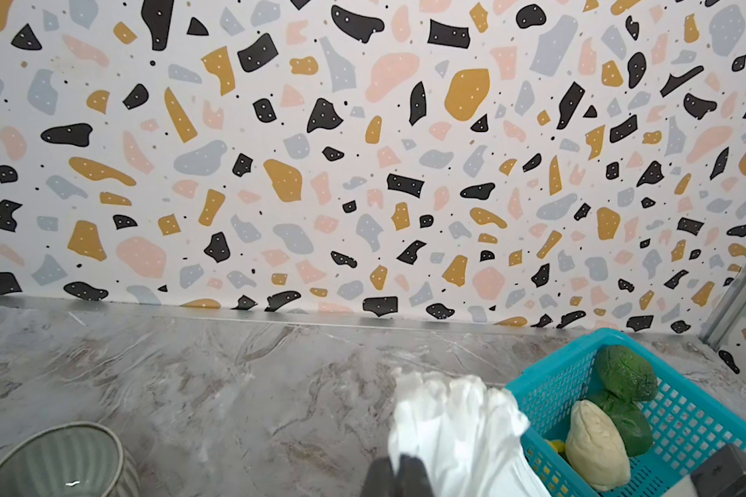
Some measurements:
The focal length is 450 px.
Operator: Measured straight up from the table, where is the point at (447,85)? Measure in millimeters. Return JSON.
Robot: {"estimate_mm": 329}
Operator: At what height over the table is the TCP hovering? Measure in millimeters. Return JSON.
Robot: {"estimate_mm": 344}
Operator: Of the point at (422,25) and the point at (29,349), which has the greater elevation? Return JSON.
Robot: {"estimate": "point at (422,25)"}
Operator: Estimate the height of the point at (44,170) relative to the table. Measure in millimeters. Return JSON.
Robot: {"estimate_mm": 158}
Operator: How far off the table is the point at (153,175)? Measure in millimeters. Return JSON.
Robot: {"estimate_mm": 168}
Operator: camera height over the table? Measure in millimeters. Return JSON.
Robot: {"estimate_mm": 432}
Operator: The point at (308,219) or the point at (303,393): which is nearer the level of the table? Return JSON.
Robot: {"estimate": "point at (303,393)"}
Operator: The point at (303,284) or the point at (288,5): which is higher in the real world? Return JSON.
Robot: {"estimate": "point at (288,5)"}
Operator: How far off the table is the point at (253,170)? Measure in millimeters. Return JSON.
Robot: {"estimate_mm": 189}
